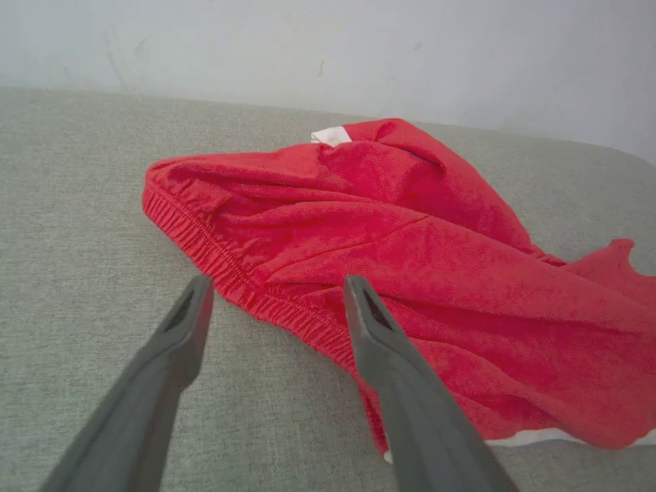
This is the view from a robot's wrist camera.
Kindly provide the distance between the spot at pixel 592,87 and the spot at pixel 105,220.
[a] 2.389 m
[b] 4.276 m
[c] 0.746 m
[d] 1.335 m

c

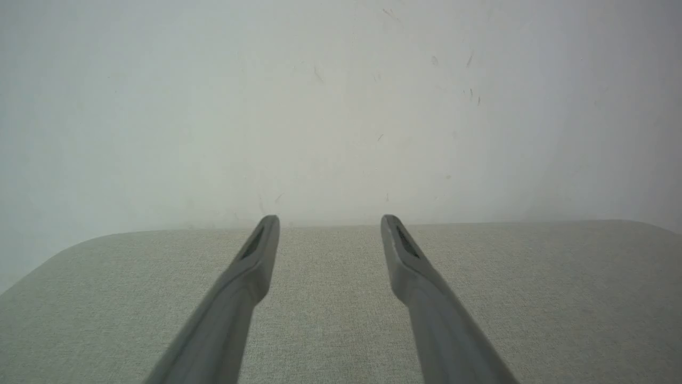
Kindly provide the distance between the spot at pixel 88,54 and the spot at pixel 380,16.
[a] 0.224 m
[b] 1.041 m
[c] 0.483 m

c

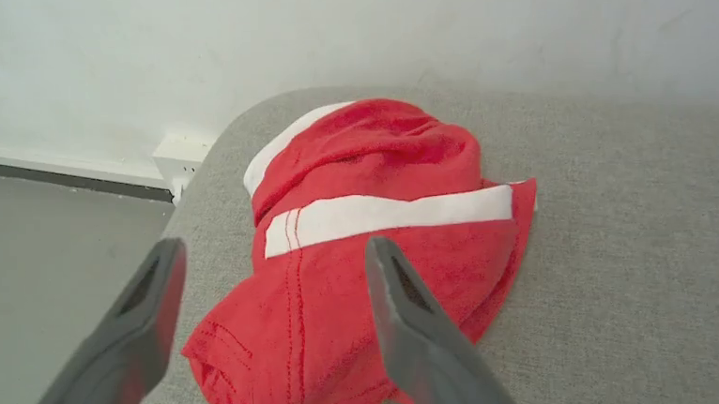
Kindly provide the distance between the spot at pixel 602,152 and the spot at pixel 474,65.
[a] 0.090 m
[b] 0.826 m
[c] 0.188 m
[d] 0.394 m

c

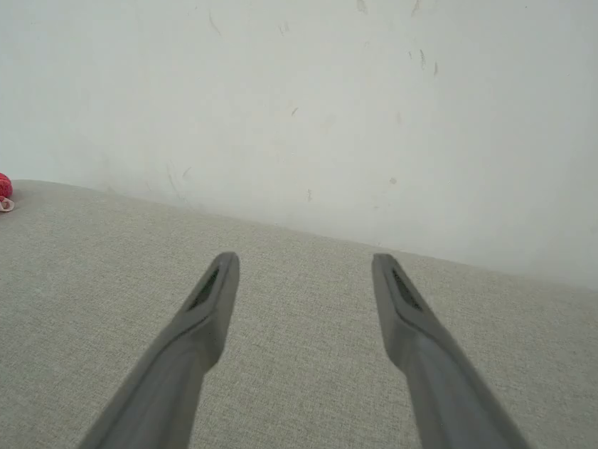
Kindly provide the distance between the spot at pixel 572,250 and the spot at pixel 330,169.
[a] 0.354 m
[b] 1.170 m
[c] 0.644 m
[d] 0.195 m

a

